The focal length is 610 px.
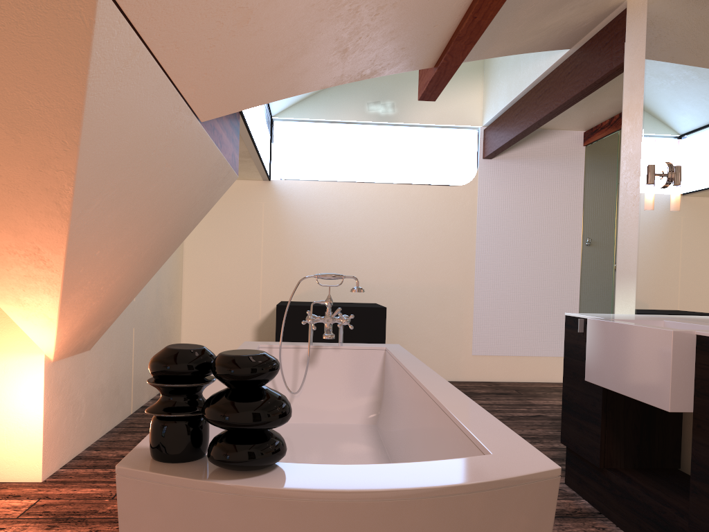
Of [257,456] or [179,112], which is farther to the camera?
[179,112]

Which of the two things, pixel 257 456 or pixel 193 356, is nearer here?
pixel 257 456

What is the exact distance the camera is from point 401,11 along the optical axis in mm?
2190

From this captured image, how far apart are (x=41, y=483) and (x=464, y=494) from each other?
252 centimetres

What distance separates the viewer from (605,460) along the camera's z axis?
2648mm

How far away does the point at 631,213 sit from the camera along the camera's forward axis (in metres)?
3.16

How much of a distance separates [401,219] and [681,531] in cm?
422

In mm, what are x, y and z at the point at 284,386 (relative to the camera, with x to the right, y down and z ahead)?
(-340, 470, 2993)

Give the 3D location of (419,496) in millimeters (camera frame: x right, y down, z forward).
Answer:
(107, 336, 1004)

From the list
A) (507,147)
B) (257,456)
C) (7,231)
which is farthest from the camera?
(507,147)

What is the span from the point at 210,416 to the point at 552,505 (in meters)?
0.65

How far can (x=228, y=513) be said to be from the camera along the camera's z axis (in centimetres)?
101

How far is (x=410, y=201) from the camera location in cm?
599

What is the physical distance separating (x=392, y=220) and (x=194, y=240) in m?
1.92

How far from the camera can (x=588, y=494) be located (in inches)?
110

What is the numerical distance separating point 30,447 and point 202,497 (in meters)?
2.27

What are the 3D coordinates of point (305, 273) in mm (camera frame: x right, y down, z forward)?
(-471, -160, 5924)

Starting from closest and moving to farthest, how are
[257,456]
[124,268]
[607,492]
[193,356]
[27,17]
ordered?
[257,456] < [193,356] < [27,17] < [607,492] < [124,268]

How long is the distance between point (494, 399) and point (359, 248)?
6.28 ft

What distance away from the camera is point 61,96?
145 cm

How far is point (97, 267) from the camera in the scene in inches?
97.0

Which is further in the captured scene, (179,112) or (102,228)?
(102,228)

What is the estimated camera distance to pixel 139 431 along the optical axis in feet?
12.6
